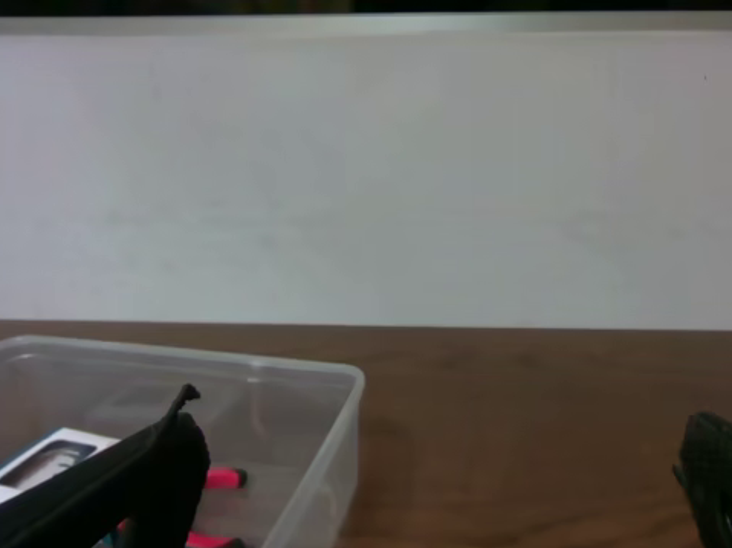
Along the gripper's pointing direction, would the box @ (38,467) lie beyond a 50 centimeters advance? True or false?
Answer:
false
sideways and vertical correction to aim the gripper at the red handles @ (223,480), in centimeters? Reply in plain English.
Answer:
Slide 16.9 centimeters to the left and 23.5 centimeters down.
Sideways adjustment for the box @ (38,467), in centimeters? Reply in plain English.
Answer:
Maybe 31.4 centimeters to the left.
